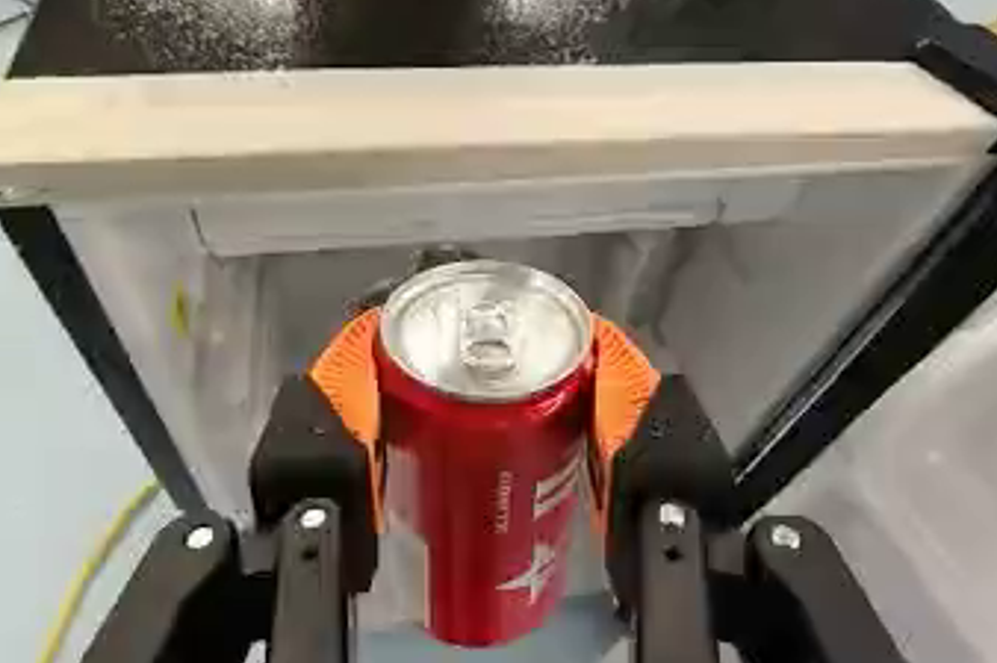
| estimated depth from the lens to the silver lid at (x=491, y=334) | 17.6 cm |
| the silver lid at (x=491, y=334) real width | 5.3 cm |
